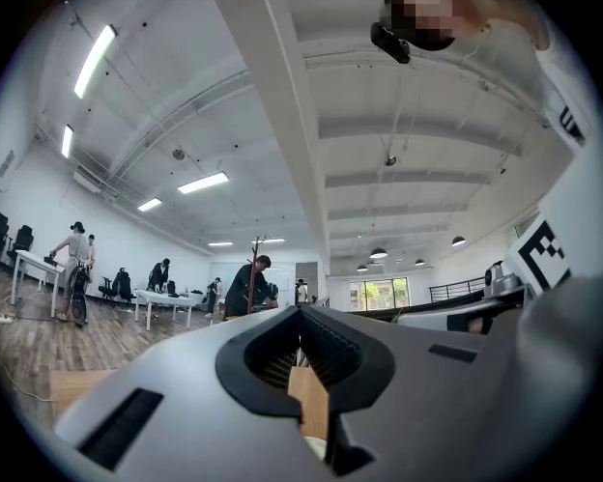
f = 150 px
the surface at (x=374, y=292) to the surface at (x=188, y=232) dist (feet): 26
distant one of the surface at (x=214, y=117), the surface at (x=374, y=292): surface at (x=374, y=292)
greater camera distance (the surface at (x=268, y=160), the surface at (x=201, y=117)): surface at (x=268, y=160)
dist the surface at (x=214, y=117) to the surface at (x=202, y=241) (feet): 18
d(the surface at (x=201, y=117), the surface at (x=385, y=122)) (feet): 11
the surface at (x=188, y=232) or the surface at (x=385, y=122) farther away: surface at (x=188, y=232)
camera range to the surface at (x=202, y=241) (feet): 19
